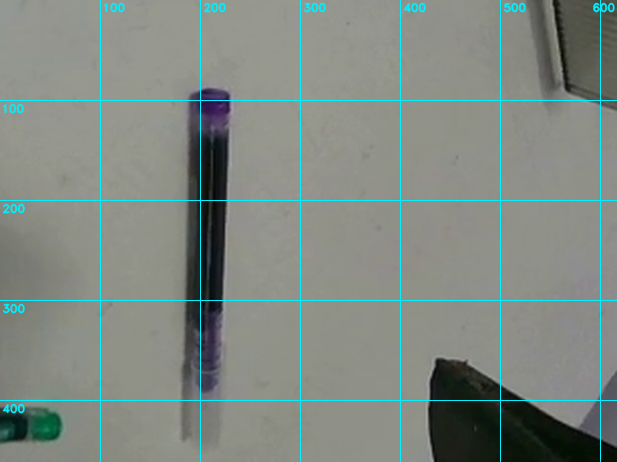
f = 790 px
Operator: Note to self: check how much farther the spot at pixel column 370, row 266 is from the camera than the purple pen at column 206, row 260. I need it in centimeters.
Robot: Approximately 9.3 cm.
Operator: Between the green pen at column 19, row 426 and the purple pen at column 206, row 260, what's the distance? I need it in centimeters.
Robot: Approximately 7.8 cm.
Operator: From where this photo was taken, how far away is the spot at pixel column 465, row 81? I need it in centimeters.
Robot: Approximately 34.3 cm.
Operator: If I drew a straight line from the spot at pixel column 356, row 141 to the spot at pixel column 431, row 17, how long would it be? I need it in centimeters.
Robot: Approximately 5.4 cm.
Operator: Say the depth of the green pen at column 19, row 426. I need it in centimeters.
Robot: Approximately 22.4 cm.
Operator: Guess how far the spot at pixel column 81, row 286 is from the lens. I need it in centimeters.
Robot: Approximately 22.8 cm.
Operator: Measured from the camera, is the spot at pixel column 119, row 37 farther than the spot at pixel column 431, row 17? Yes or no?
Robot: No.
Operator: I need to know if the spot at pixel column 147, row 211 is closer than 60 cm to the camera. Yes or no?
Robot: Yes.
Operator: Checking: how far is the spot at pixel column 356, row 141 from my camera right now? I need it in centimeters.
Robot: Approximately 30.2 cm.
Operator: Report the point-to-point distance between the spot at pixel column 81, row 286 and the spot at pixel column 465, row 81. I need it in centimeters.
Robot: Approximately 19.2 cm.
